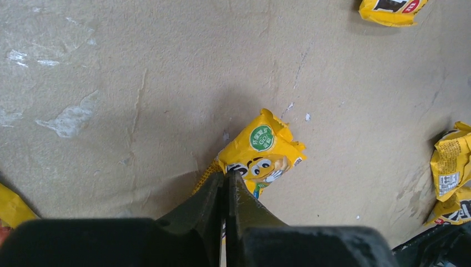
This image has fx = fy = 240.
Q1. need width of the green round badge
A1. ~1.4 centimeters

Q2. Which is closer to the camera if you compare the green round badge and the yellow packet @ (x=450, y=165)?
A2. The green round badge

